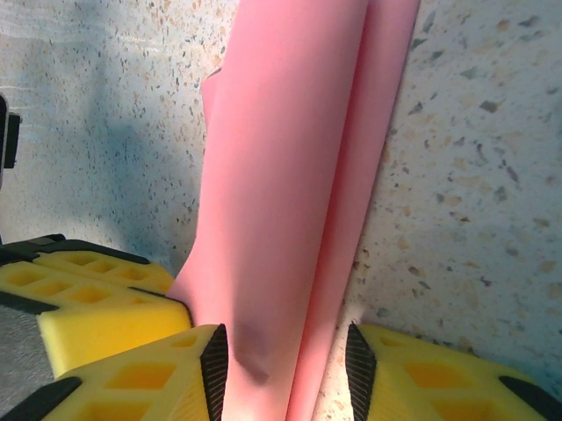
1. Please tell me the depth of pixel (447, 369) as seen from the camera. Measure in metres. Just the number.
0.068
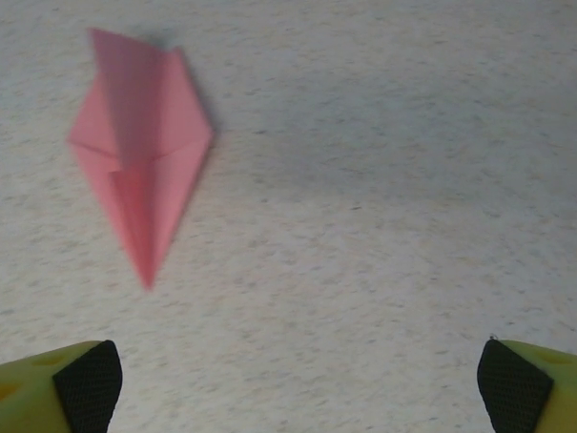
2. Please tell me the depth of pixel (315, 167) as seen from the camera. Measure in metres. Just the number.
0.311
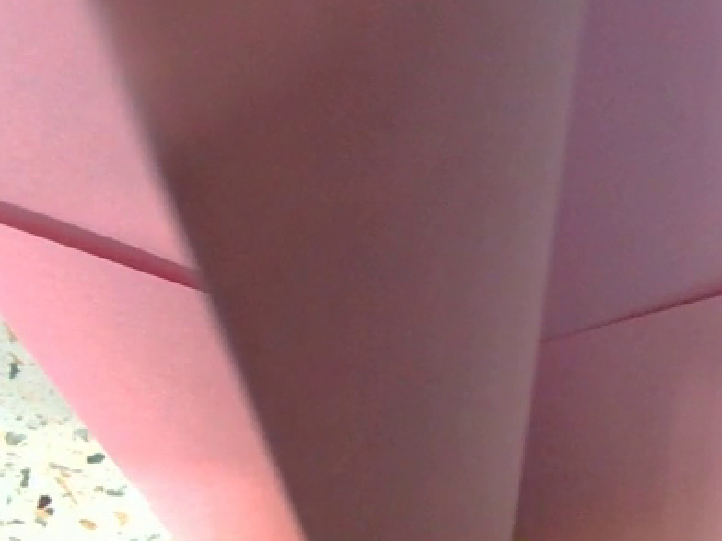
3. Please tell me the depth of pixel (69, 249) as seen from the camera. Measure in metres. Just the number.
0.082
